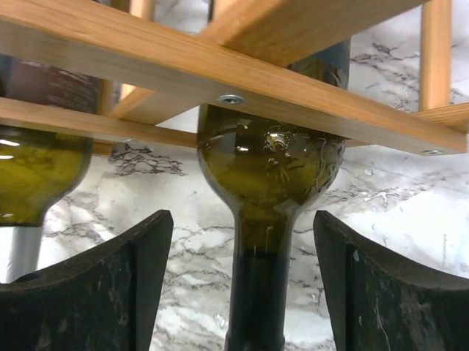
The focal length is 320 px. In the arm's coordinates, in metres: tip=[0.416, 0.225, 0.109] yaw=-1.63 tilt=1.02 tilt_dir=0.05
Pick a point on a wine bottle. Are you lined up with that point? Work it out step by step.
Wine bottle: at (270, 160)
Where the gripper would land if lowered vertically: (244, 217)
Gap right in the image ≈ 0.015 m
Gap up in the image ≈ 0.025 m
Image right, in the arm's axes = (cos(yaw), sin(yaw)) = (cos(-1.63), sin(-1.63)) = (-0.059, -0.998)
Image up, in the arm's axes = (-sin(yaw), cos(yaw)) = (0.998, -0.059)
Move = gap right × image right + gap up × image up = 0.015 × (-0.059, -0.998) + 0.025 × (0.998, -0.059) = (0.024, -0.016) m
New position = tip + move = (0.416, 0.225) + (0.024, -0.016) = (0.440, 0.209) m
Length of the move = √(0.024² + (-0.016)²) = 0.029 m
Lined up (within 0.02 m)? 0.029 ≥ 0.02, so no
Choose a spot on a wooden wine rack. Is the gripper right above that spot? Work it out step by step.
Wooden wine rack: at (78, 36)
Where the gripper would land if lowered vertically: (244, 217)
Gap right in the image ≈ -0.009 m
Gap up in the image ≈ 0.033 m
Image right, in the arm's axes = (cos(yaw), sin(yaw)) = (cos(-1.63), sin(-1.63)) = (-0.059, -0.998)
Image up, in the arm's axes = (-sin(yaw), cos(yaw)) = (0.998, -0.059)
Move = gap right × image right + gap up × image up = -0.009 × (-0.059, -0.998) + 0.033 × (0.998, -0.059) = (0.033, 0.007) m
New position = tip + move = (0.416, 0.225) + (0.033, 0.007) = (0.449, 0.232) m
Length of the move = √(0.033² + 0.007²) = 0.034 m
Lined up (within 0.02 m)? 0.034 ≥ 0.02, so no
